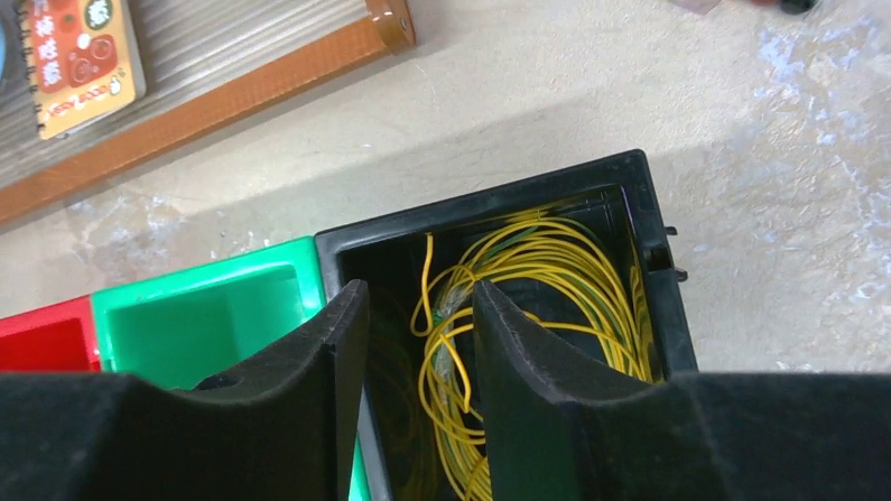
**With the black bin seen at (599, 193) as the fixed target, is the red plastic bin seen at (40, 341) moved down or up in the image?**
up

**Keeping the red plastic bin seen at (40, 341) where it is, which way must the black bin seen at (599, 193) be moved to reach it, right or left?**
left

**To end up at the red plastic bin seen at (40, 341), does the black bin seen at (599, 193) have to move farther from the camera or closer to it?**
farther

